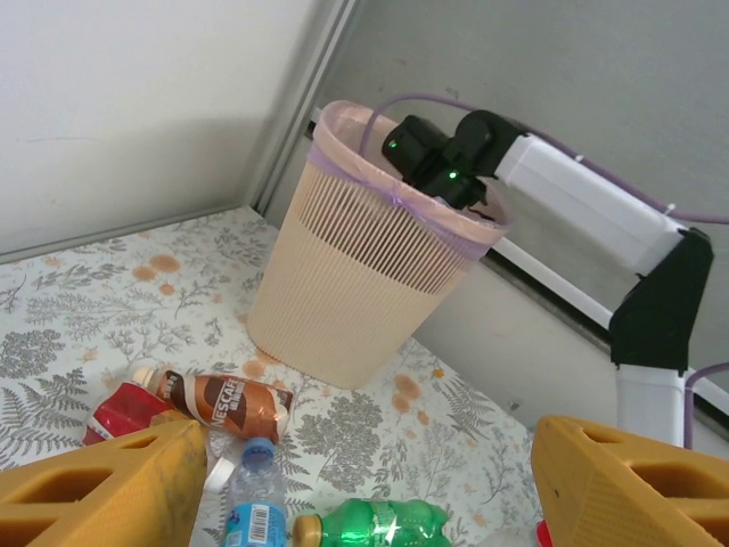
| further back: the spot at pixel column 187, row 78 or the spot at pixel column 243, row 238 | The spot at pixel column 243, row 238 |
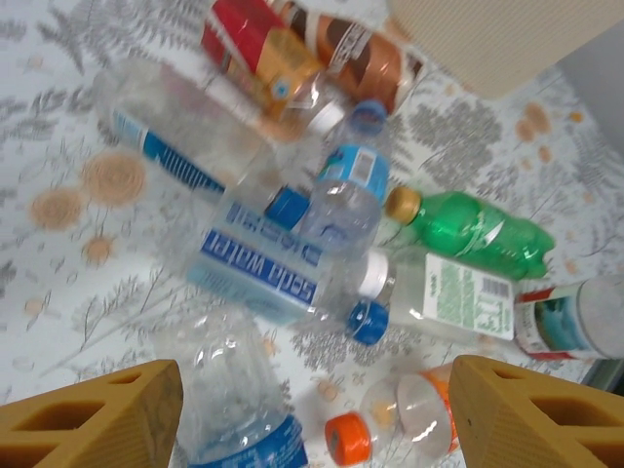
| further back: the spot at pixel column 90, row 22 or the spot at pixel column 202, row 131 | The spot at pixel column 90, row 22 |
